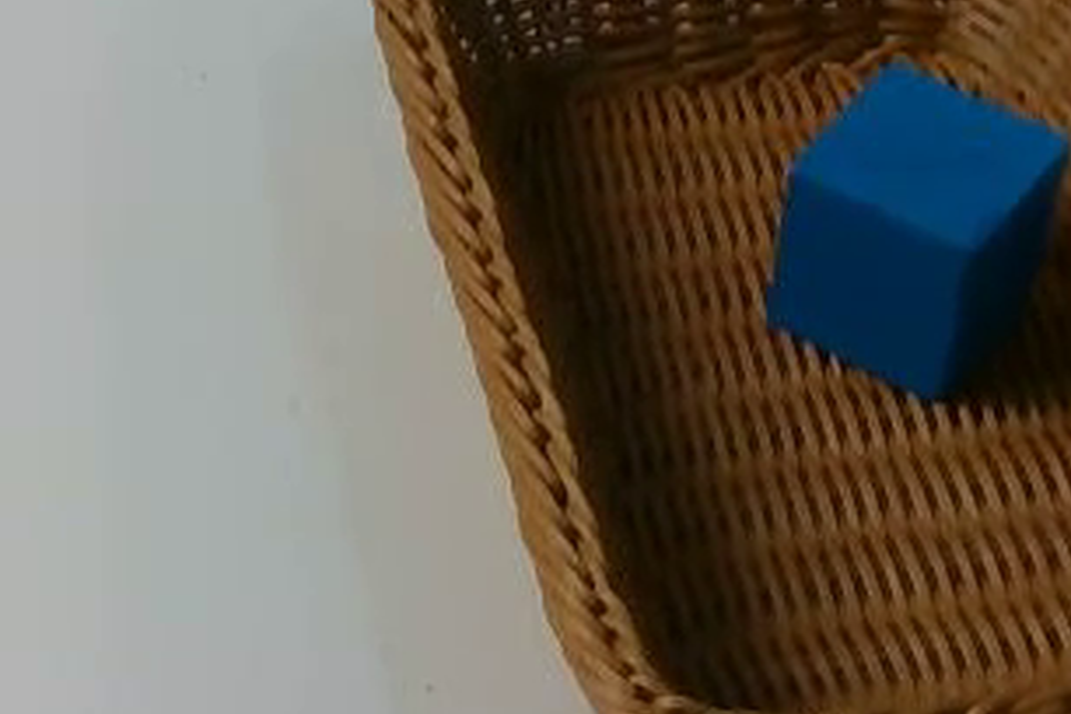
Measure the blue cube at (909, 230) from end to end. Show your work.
Real size ≈ 7.0 cm
Edge pixels: (852, 365), (967, 95)
Size in pixels = √((967 - 852)² + (365 - 95)²) = 293 px
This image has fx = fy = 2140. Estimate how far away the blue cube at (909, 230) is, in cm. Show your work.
Depth = focal length × real size / size in pixels = 2140 × 7.0 / 293 = 51.1 cm
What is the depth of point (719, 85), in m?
0.610
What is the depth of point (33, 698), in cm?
48.3
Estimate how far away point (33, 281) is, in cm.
57.4
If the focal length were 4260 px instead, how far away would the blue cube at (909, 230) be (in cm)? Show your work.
Depth = focal length × real size / size in pixels = 4260 × 7.0 / 293 = 101.8 cm
